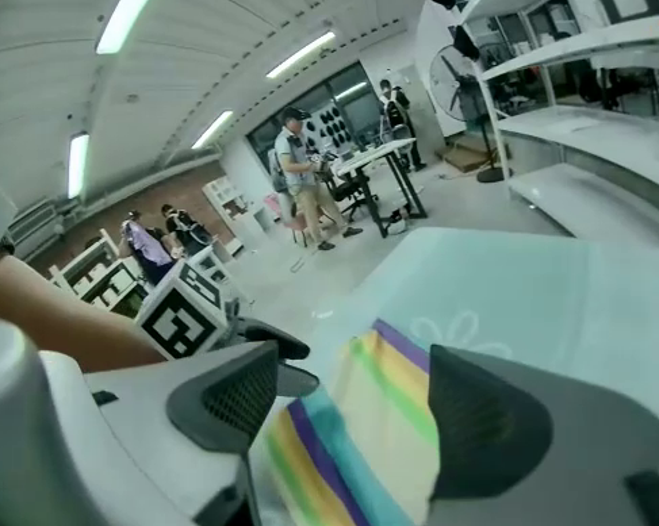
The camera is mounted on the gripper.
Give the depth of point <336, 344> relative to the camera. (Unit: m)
0.340

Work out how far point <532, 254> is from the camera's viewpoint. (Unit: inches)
9.5

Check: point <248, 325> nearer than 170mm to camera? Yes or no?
no

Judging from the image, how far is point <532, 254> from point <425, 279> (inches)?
7.5

